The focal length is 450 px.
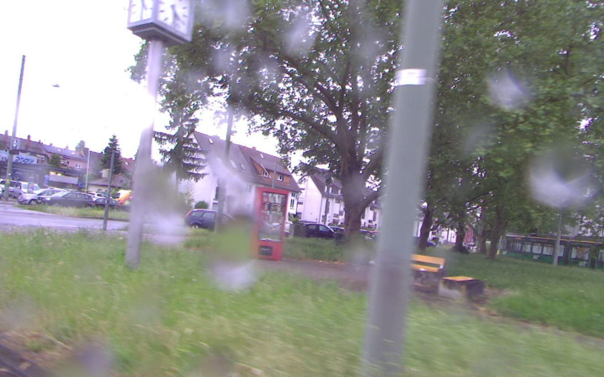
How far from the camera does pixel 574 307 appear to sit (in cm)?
915

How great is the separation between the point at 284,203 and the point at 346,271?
9.33 ft

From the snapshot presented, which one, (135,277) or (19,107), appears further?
(19,107)

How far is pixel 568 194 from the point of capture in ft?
52.2

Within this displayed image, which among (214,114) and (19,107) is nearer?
(214,114)

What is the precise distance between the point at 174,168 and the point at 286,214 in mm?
43439

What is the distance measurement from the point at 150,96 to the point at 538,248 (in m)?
48.5

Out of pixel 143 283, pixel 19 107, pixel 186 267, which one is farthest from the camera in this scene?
pixel 19 107

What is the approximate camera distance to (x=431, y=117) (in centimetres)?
349

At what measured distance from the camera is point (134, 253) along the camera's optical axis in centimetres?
765

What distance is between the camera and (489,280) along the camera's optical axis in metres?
14.4

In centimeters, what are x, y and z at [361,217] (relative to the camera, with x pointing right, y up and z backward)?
(297, -139, -2230)

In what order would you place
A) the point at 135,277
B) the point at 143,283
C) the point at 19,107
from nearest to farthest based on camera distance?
the point at 143,283
the point at 135,277
the point at 19,107

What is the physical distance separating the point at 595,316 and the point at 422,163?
25.0 ft

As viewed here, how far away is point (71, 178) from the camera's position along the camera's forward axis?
63228 millimetres

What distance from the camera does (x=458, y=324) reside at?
18.0ft

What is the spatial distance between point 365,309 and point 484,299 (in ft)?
20.5

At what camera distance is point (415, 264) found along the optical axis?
339cm

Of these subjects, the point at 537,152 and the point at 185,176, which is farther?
the point at 185,176

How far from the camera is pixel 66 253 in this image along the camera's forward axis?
24.4ft

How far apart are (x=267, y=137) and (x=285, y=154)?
10.9ft

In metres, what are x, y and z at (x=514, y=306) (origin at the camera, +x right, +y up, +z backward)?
(4.59, -2.44, -9.29)

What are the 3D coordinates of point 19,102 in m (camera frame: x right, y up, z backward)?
(-23.51, 6.84, -40.02)
